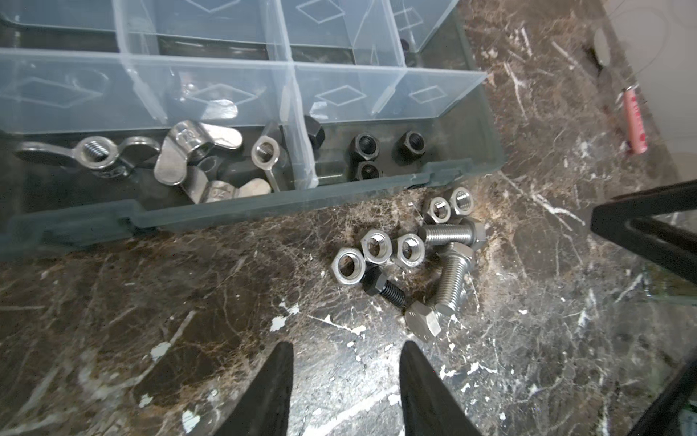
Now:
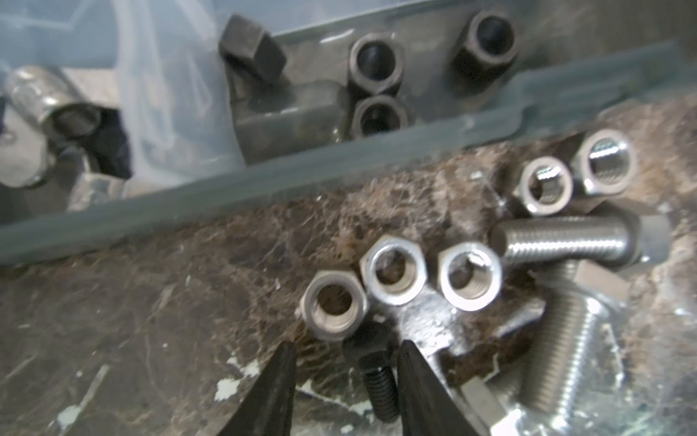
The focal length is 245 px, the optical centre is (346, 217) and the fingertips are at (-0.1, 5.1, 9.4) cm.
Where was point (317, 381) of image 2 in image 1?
[333, 315]
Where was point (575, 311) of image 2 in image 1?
[455, 263]
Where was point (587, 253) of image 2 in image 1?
[458, 240]
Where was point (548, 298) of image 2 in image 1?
[444, 261]
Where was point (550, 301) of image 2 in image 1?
[445, 261]
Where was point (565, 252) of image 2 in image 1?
[449, 239]
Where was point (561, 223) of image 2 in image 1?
[447, 227]
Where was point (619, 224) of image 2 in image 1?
[468, 227]
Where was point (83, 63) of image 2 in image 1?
[210, 121]
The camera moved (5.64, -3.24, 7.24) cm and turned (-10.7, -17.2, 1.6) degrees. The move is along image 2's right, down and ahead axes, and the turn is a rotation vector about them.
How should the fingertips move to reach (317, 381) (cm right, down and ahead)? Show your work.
Same point in image 1: (333, 315)
Lens distortion: small
Corrected for the turn = (333, 315) rotated by (10.7, 17.2, -1.6) degrees = (409, 266)
Disparity in y = 266 - 381 = -115 px
Pixels from centre = 266 - 217 = 49 px
Depth = (focal length * move down - pixels from centre * move ahead) / disparity = (245 * (-3.24) - 49 * 7.24) / (-115) = (-793.8 - 354.76) / (-115) = -1148.56 / (-115) = 10.0 cm
Right of the camera ~ -1.2 cm
Down from the camera ~ 6.3 cm
From the fingertips = (right, down, depth) - fingertips = (-1.2, 6.3, 10.0) - (-0.1, 5.1, 9.4) = (-1.1, 1.2, 0.6) cm
Between the fingers? maybe
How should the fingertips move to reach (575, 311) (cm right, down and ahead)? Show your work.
Same point in image 1: (455, 263)
Lens distortion: small
Corrected for the turn = (455, 263) rotated by (10.7, 17.2, -1.6) degrees = (558, 216)
Disparity in y = 216 - 311 = -95 px
Pixels from centre = 216 - 217 = -1 px
Depth = (focal length * move down - pixels from centre * move ahead) / disparity = (245 * (-3.24) - (-1) * 7.24) / (-95) = (-793.8 - (-7.24)) / (-95) = -786.56 / (-95) = 8.3 cm
Right of the camera ~ 7.8 cm
Down from the camera ~ 3.0 cm
From the fingertips = (right, down, depth) - fingertips = (7.8, 3.0, 8.3) - (-0.1, 5.1, 9.4) = (7.9, -2.1, -1.1) cm
Between the fingers? no
